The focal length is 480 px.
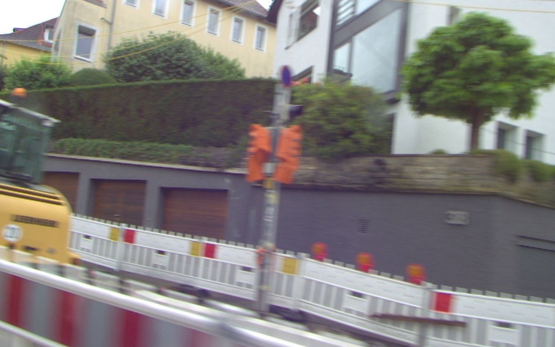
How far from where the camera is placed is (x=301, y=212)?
10178 millimetres

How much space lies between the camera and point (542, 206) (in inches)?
358

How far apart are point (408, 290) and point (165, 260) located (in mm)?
4949

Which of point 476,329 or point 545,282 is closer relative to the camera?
point 476,329

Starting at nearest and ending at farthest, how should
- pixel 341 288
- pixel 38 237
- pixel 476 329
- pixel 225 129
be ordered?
pixel 38 237, pixel 476 329, pixel 341 288, pixel 225 129

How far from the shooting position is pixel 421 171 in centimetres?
937

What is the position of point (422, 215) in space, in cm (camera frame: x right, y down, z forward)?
(269, 76, 903)

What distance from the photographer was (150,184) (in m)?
12.3

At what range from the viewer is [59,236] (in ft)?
19.5

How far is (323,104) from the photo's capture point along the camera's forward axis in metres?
10.3

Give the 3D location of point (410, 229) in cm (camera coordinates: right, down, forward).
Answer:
(249, 101, 908)

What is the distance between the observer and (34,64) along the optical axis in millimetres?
18688

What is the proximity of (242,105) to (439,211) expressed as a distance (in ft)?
17.2

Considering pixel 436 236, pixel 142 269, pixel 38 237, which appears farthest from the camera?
pixel 142 269

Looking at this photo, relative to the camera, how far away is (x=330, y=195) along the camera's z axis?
393 inches

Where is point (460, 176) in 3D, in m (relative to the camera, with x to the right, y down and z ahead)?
(3.36, 0.07, 8.99)

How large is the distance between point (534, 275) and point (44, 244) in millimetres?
8293

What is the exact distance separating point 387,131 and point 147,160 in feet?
20.6

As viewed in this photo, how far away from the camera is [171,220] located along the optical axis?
1214cm

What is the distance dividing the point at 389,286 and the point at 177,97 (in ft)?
24.9

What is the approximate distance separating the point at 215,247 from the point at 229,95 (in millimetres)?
4173

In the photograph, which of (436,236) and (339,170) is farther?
(339,170)

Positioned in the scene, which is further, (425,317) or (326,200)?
(326,200)
